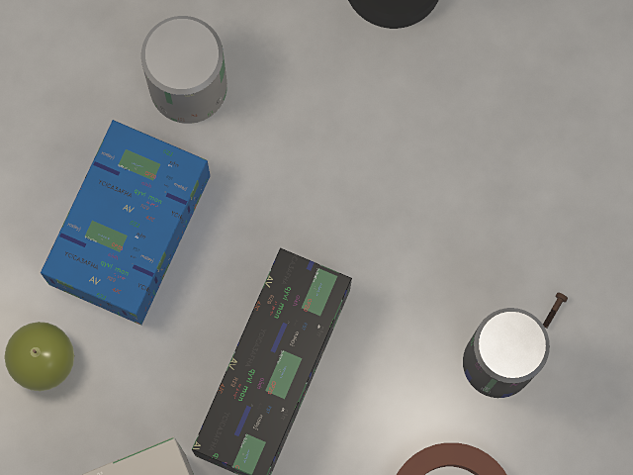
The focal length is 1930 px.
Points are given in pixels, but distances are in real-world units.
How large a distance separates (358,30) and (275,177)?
6.52 inches

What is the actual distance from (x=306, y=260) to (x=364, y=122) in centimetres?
17.3

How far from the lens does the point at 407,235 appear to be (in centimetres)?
181.1

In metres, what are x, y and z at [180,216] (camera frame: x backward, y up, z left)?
(-1.746, 0.019, 0.123)

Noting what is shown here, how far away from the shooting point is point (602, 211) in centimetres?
181.7

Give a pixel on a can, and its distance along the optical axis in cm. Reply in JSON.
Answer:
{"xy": [505, 352], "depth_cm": 166.7}

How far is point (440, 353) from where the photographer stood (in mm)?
1789

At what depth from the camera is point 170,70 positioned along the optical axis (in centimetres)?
172.5

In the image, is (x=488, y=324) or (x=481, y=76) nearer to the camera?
(x=488, y=324)

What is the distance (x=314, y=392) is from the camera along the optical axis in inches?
70.11

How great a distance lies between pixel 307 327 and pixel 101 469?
9.57 inches

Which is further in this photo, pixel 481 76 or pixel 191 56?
pixel 481 76

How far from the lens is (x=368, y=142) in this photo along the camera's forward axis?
5.997 feet

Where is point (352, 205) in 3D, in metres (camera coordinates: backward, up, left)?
(-1.816, 0.030, -0.034)

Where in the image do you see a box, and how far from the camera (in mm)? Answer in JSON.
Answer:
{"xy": [127, 222], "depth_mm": 1744}

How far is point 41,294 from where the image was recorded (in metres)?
1.796

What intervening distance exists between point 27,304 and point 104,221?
0.120m

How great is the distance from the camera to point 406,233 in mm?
1811
